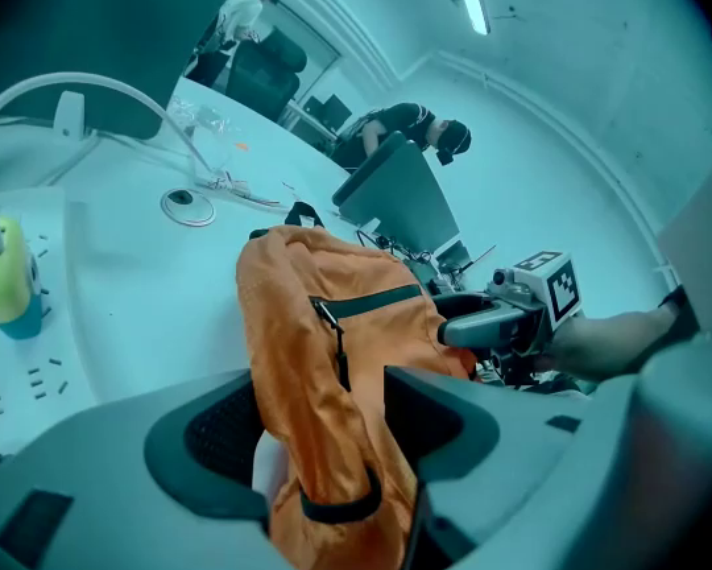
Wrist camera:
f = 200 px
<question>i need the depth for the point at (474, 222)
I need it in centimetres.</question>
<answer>about 199.9 cm</answer>
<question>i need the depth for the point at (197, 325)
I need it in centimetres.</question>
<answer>about 12.8 cm</answer>
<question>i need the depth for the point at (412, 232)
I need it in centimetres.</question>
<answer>about 74.7 cm</answer>
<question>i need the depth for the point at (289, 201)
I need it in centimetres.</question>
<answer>about 33.7 cm</answer>
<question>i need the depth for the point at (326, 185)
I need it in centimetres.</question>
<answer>about 57.7 cm</answer>
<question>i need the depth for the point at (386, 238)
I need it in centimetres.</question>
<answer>about 68.2 cm</answer>
